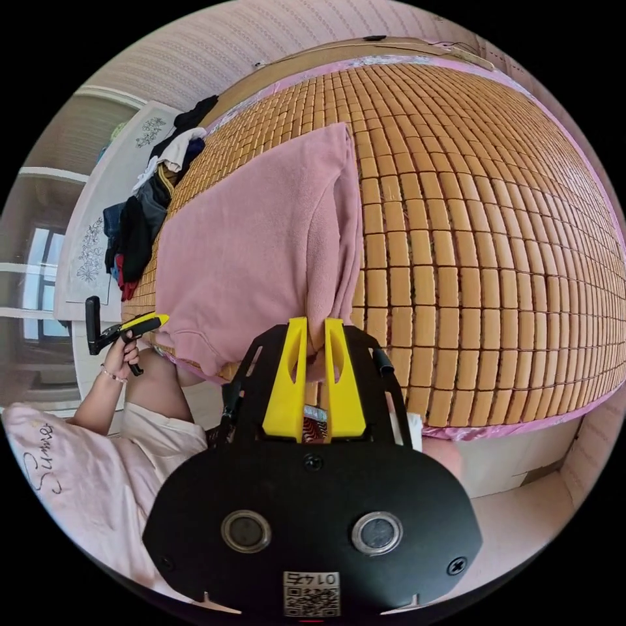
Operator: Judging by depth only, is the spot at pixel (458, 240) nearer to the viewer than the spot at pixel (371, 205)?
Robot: yes
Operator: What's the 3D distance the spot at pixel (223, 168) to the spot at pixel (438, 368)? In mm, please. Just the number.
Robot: 549
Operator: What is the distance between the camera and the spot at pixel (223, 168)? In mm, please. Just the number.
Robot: 314
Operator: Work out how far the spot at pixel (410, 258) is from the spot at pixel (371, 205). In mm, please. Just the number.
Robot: 74
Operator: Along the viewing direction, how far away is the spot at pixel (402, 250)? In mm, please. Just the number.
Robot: 159
